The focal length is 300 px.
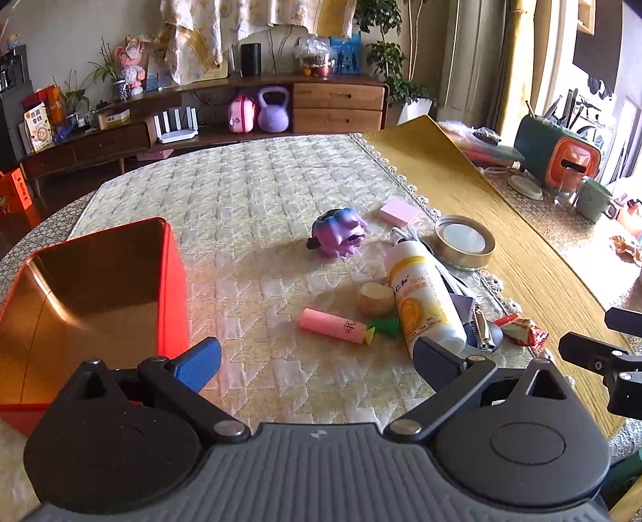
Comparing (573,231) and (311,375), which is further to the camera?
(573,231)

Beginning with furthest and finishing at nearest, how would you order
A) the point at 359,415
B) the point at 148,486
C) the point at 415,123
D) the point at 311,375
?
the point at 415,123
the point at 311,375
the point at 359,415
the point at 148,486

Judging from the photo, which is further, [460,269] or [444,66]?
[444,66]

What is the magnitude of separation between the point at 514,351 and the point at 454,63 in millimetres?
1768

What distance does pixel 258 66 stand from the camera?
4.811 ft

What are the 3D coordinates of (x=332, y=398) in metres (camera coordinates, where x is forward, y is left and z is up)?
(0.201, -0.010, -0.093)

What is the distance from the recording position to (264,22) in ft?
4.075

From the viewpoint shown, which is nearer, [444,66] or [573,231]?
[573,231]

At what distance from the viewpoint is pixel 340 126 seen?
1543mm

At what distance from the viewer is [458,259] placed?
297mm

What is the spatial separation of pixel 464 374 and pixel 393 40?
1912mm

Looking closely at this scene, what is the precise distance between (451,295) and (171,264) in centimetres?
24.2

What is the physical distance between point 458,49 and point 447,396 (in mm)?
1889

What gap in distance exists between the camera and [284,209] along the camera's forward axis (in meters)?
0.380

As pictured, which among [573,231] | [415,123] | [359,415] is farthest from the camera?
[415,123]

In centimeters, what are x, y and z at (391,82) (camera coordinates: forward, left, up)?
(144.1, -41.6, 105.4)

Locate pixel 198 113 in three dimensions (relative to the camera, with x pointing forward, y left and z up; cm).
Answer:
(162.0, 75.8, 97.6)

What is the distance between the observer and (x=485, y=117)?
4.670 ft

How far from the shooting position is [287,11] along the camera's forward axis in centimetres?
119.6

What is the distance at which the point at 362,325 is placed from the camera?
9.17 inches

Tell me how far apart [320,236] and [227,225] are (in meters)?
0.129

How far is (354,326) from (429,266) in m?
0.082

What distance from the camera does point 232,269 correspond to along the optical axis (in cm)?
29.5
